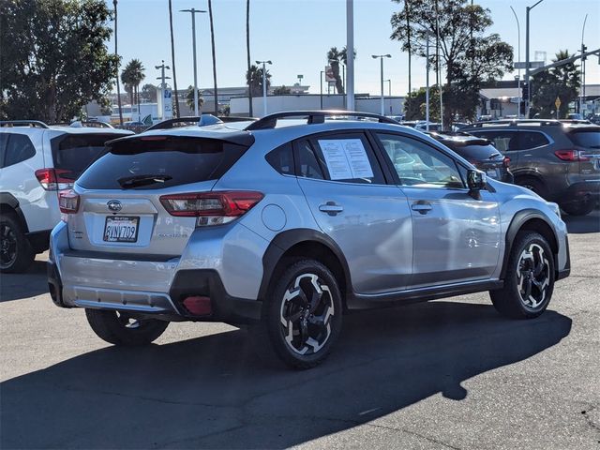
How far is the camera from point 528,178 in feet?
54.0

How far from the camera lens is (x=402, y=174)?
6.83 m

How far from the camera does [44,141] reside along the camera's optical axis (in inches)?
417

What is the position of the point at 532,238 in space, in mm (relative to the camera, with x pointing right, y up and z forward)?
(2022, -118, 7648)

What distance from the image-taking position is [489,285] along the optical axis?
7305 mm

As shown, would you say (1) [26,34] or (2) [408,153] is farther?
(1) [26,34]

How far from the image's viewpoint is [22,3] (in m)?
29.9

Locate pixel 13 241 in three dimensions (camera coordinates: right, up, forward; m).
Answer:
(-3.50, -0.20, 10.78)

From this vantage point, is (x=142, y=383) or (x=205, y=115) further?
(x=205, y=115)

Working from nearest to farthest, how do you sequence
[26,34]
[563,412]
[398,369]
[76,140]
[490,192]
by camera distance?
[563,412] → [398,369] → [490,192] → [76,140] → [26,34]

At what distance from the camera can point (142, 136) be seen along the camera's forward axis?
243 inches

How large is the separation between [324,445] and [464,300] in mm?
4280

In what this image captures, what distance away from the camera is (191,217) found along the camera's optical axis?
219 inches

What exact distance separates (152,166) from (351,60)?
51.8 feet

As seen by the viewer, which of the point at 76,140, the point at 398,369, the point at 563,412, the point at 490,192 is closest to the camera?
the point at 563,412

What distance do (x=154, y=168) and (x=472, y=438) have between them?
2.73 m

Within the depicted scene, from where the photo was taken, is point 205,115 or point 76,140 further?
point 76,140

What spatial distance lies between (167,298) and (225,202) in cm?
70

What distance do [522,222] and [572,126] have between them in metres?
9.21

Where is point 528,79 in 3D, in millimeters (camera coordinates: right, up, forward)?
(11988, 7655, 46281)

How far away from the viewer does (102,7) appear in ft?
105

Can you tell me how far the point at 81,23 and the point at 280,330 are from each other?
27903mm

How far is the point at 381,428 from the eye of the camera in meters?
4.84
